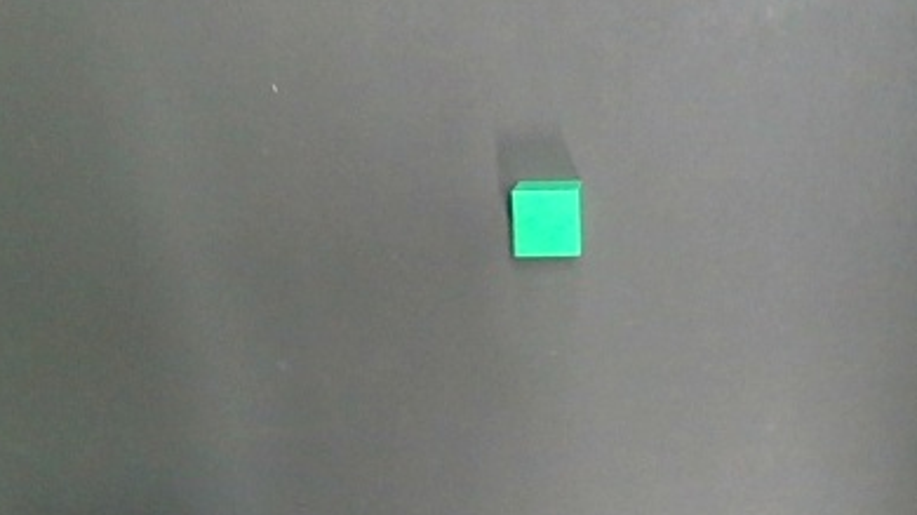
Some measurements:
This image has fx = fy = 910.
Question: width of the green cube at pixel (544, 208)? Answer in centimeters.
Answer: 3.7 cm

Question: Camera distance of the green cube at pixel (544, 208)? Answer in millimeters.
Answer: 474 mm

